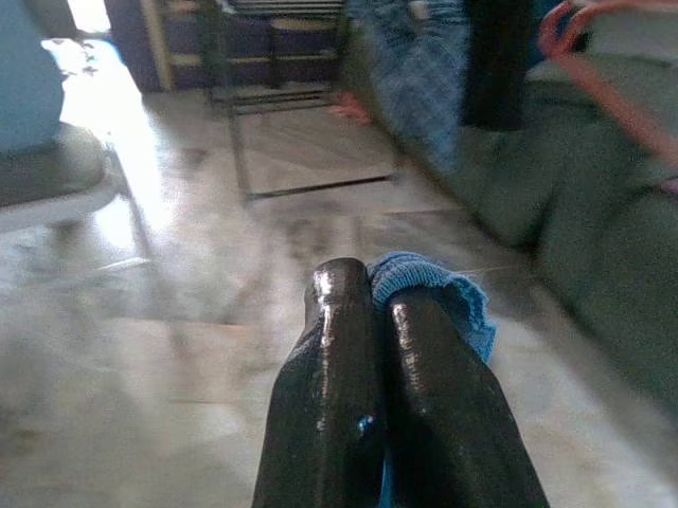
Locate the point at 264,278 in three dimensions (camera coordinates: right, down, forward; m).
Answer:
(-0.193, 0.063, 1.096)

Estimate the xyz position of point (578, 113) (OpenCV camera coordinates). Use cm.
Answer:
(52.8, -31.1, 93.5)

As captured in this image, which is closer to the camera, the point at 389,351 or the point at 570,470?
the point at 389,351

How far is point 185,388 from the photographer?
2.851ft

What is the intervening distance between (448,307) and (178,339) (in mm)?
952

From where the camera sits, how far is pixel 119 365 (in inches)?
35.06

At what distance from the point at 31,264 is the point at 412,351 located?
1.259 meters

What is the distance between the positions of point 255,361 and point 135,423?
25.6 cm

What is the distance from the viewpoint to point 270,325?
0.991 metres

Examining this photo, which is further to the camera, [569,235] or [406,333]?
[569,235]

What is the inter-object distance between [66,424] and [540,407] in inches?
37.50

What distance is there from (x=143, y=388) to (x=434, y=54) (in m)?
0.873

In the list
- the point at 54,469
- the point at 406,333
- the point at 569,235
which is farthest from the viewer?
the point at 569,235

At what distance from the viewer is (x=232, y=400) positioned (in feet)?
2.823

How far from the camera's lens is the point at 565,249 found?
101.8cm

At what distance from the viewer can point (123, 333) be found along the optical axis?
942 mm

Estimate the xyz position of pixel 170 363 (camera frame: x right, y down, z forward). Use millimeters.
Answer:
(-359, 232, 903)

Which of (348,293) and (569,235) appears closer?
(348,293)

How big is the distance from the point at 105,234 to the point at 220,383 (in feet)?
1.915

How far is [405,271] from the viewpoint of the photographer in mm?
84

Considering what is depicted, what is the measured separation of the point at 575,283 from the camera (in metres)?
1.004

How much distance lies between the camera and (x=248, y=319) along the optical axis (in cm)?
99.9

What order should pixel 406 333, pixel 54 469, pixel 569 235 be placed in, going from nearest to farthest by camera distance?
pixel 406 333 < pixel 54 469 < pixel 569 235
